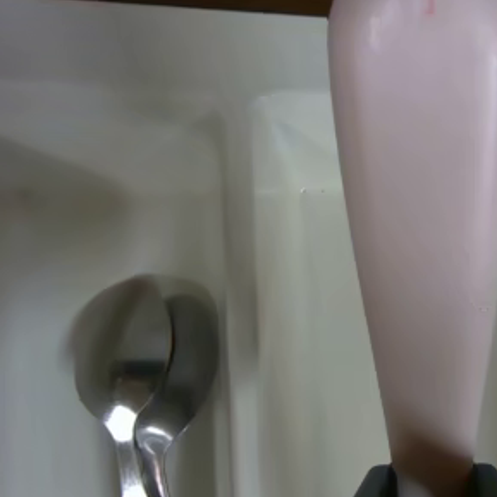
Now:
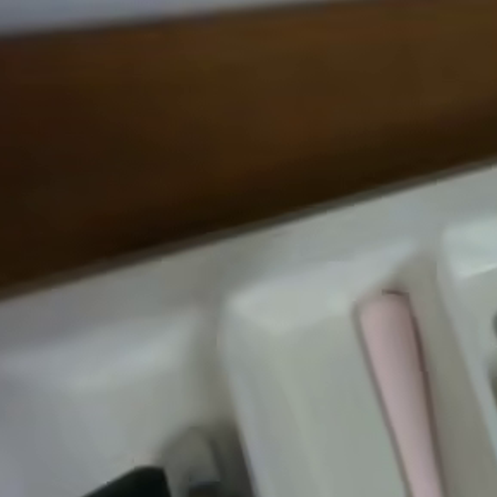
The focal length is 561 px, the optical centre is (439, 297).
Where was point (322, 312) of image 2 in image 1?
hidden
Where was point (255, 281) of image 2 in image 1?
[302, 89]
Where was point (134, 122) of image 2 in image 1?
out of view
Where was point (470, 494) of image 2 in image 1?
[496, 462]
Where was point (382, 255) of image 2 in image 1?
hidden
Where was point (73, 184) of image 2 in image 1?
out of view
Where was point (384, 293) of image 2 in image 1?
hidden
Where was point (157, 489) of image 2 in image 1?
on the gripper
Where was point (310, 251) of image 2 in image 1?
hidden
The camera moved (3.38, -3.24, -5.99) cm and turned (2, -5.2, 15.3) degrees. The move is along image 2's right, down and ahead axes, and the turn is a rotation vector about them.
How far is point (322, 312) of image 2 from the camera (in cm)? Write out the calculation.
In image 1: hidden, so can't triangulate
Estimated depth ≈ 23.9 cm
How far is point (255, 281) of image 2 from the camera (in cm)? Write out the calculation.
In image 1: (302, 89)
Lens distortion: small
With the camera's turn undone = (302, 89) rotated by (-2, 5.2, -15.3) degrees = (310, 150)
Disparity in y = 150 - 281 = -131 px
Pixels from centre = 150 - 297 = -147 px
Depth = (focal length · move down - pixels from centre · move ahead) / disparity = (561 · (-3.24) - (-147) · (-5.99)) / (-131) = (-1817.64 - 880.53) / (-131) = -2698.17 / (-131) = 20.6 cm
